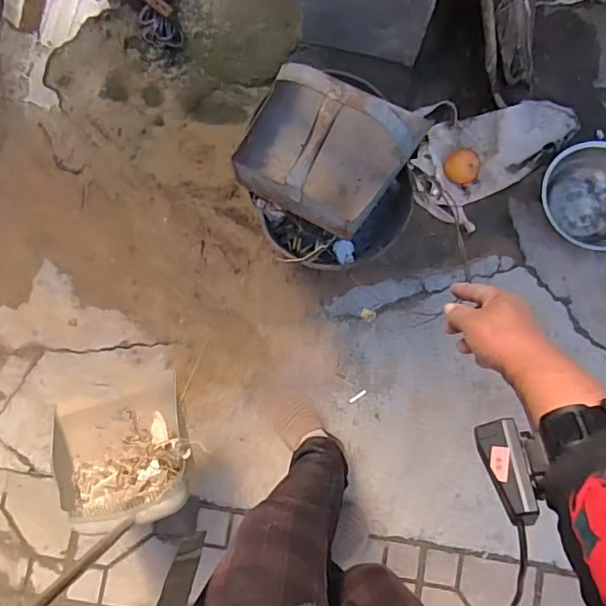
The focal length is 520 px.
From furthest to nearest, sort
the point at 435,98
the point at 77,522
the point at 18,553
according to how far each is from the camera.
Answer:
1. the point at 435,98
2. the point at 18,553
3. the point at 77,522

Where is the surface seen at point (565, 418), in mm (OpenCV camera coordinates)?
(177, 78, 353)

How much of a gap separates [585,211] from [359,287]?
532mm

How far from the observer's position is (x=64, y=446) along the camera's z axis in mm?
901

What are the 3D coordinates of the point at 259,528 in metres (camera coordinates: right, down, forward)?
(-0.052, 0.272, 0.632)

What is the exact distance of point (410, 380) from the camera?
1.102m

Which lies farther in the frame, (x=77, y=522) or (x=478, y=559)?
(x=478, y=559)

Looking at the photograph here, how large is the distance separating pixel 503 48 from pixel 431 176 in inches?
11.41

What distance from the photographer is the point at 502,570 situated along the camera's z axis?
39.73 inches

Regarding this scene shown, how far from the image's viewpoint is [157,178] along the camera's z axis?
116.7 cm

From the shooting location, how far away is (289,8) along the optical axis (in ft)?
3.723

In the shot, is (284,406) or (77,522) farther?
(284,406)

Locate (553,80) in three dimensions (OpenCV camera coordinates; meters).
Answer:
(0.585, -0.519, 1.221)

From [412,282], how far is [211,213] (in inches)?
18.56

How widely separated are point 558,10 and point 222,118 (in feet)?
2.675

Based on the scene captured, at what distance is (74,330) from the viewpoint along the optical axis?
1110mm

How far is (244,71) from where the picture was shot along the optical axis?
1.190m

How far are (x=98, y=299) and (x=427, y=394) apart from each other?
2.396 feet

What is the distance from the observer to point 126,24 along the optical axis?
1203 mm

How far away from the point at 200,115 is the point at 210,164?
11.3 centimetres

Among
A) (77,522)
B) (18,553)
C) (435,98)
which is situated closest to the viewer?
(77,522)

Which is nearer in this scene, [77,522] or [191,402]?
[77,522]

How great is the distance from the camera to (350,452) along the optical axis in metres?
1.089
